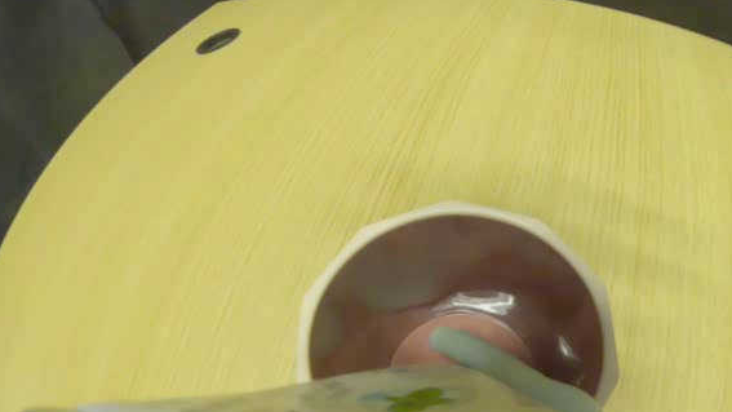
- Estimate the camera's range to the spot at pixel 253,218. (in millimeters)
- 247 millimeters
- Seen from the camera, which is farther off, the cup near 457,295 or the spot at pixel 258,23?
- the spot at pixel 258,23
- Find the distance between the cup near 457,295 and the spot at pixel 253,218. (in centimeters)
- 14.3 centimeters
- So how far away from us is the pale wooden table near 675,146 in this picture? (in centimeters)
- 21.4 centimeters
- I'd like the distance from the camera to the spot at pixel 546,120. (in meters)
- 0.244 meters
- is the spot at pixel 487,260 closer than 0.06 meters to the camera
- nope
